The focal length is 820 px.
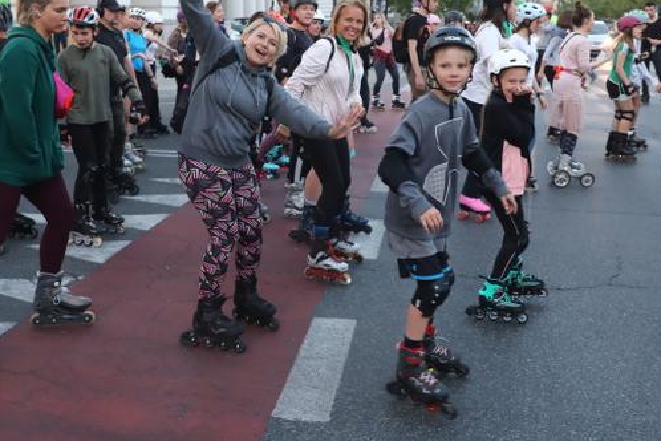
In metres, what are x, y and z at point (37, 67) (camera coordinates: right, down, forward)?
(-1.46, -0.77, 4.04)

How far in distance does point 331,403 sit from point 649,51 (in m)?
14.6

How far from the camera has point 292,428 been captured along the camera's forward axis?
12.0 feet

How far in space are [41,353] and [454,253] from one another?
3308mm

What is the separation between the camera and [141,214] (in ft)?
24.9

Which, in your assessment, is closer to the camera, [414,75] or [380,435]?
[380,435]

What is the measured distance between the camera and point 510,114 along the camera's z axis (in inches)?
200

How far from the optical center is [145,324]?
16.0ft

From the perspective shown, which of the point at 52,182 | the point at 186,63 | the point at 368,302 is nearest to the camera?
the point at 52,182

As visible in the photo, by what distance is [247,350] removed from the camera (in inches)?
177

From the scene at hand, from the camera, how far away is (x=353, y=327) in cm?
487

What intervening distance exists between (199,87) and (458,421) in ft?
6.87

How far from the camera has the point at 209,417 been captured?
3.73m

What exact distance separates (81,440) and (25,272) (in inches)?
102

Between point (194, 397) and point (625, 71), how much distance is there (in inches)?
322

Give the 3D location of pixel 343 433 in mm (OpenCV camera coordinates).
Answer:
(55, 931, 3618)

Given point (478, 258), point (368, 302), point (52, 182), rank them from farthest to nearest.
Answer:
1. point (478, 258)
2. point (368, 302)
3. point (52, 182)

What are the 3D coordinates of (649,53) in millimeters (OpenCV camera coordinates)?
(6395, -3341, 16485)

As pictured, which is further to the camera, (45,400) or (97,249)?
(97,249)

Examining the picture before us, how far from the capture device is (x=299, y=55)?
8646 mm

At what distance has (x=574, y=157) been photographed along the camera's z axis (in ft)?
36.6

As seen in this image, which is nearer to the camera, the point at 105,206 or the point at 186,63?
the point at 105,206

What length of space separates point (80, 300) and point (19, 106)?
52.9 inches
